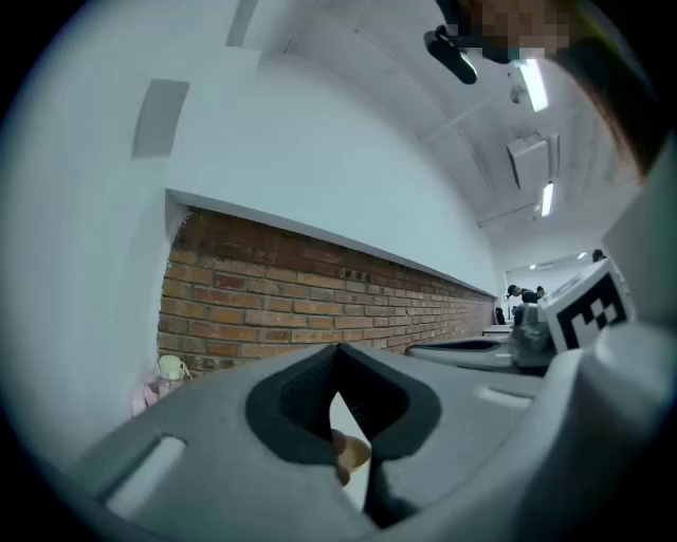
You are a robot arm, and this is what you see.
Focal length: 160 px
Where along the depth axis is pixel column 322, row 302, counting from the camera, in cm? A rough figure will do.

about 67 centimeters

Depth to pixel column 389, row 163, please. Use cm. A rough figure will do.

about 93 centimeters

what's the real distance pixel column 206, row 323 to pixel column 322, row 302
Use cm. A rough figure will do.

about 44 centimeters

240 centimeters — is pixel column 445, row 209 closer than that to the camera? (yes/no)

yes

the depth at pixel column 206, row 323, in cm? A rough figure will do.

about 42 centimeters

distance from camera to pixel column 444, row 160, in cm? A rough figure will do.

about 183 centimeters

